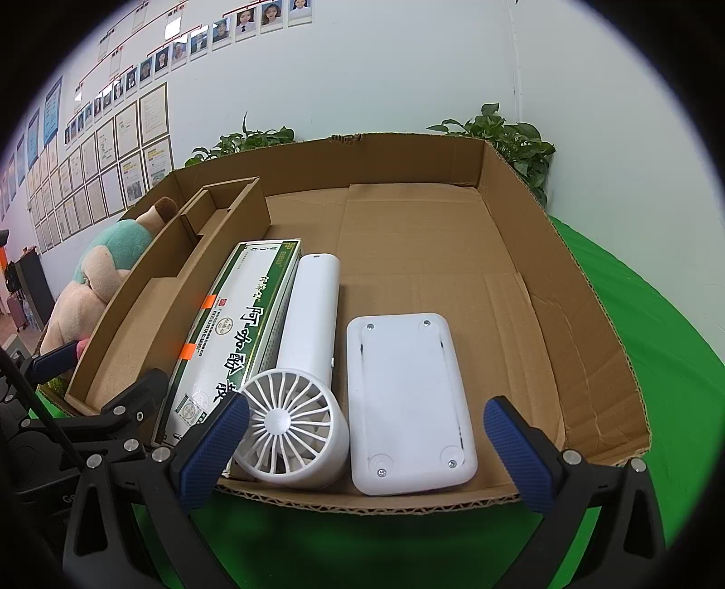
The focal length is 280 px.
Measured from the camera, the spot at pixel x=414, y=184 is 32.7cm away.
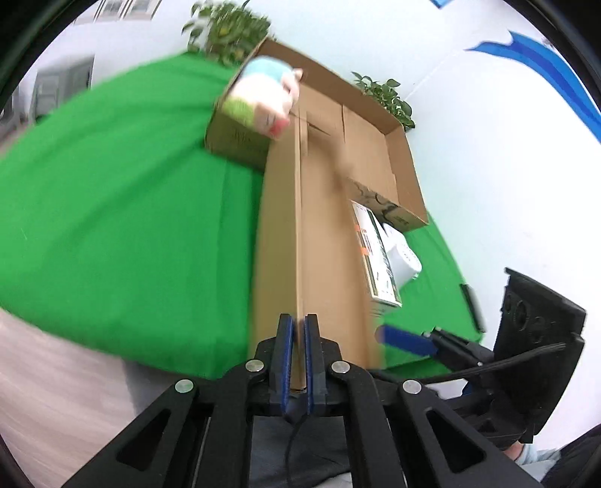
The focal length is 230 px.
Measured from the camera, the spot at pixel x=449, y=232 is 77.8cm away.
